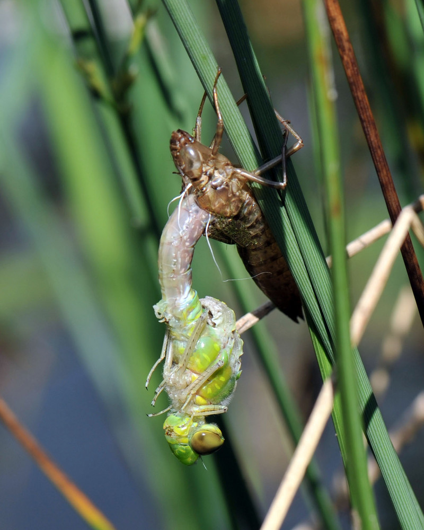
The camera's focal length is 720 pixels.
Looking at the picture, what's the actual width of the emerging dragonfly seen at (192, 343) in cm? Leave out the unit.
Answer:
1.6
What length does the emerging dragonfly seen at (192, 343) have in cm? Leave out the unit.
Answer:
5.5
